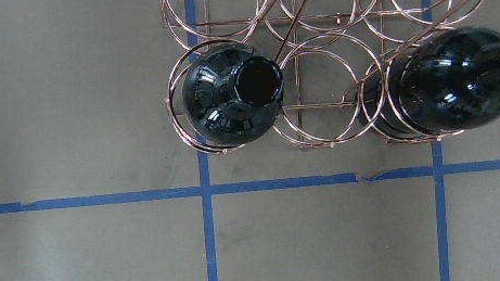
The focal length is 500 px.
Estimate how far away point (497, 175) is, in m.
0.52
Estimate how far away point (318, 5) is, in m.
0.51
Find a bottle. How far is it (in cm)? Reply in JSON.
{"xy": [232, 84], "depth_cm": 26.1}
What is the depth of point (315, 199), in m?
0.52
